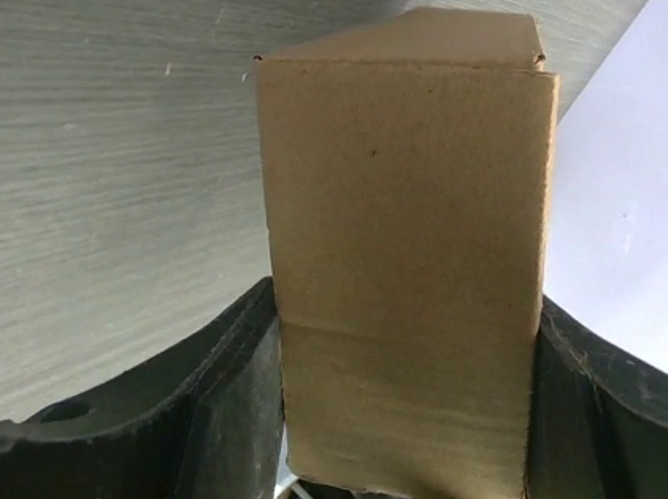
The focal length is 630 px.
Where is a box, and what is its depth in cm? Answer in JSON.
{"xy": [406, 127], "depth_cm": 10.2}
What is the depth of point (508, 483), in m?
0.127
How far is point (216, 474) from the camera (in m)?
0.083
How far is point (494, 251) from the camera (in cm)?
10.8
